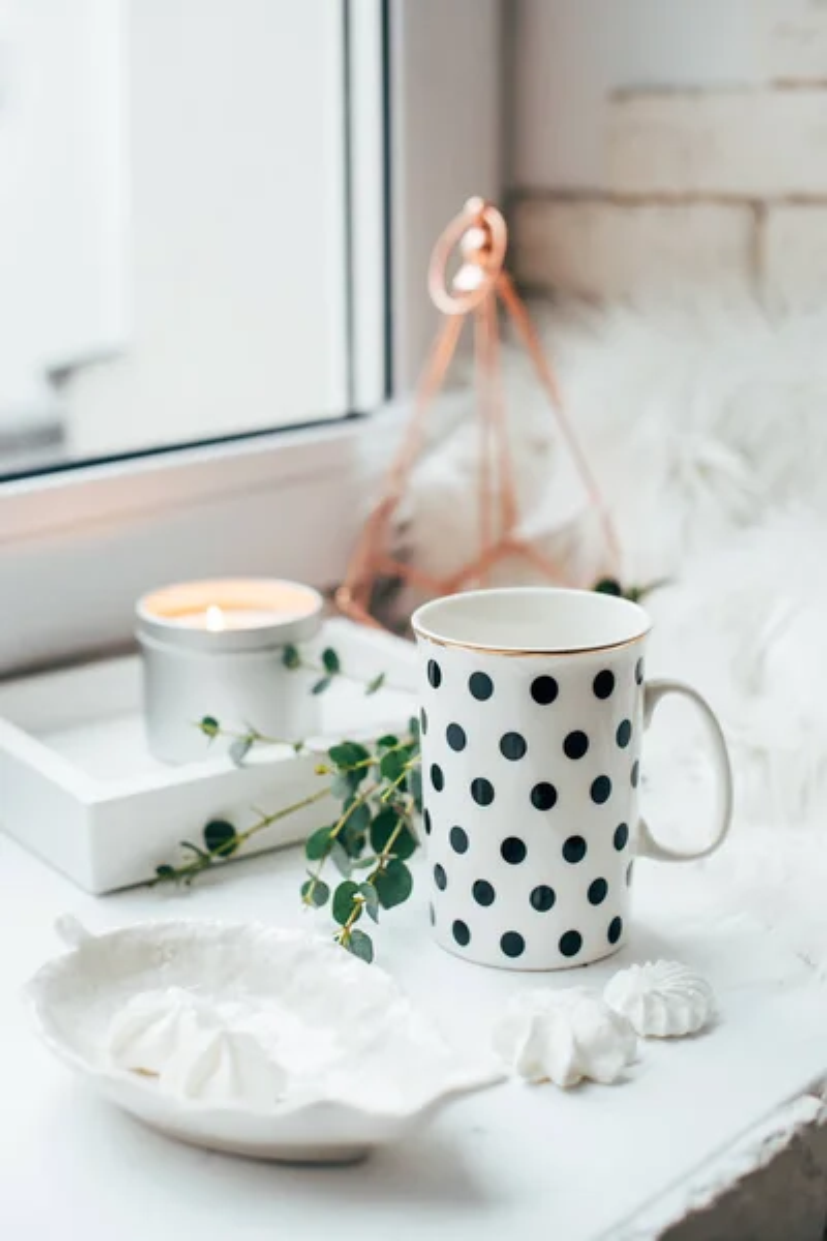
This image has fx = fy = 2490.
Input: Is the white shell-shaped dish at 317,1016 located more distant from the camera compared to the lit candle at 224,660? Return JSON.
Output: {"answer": false}
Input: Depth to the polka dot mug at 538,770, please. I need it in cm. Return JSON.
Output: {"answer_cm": 78.2}
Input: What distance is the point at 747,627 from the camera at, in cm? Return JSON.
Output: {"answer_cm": 95.4}
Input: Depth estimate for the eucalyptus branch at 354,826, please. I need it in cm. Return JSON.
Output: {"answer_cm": 84.3}
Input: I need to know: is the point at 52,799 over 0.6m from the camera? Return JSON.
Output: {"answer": true}
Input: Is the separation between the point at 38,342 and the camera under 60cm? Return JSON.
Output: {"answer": false}
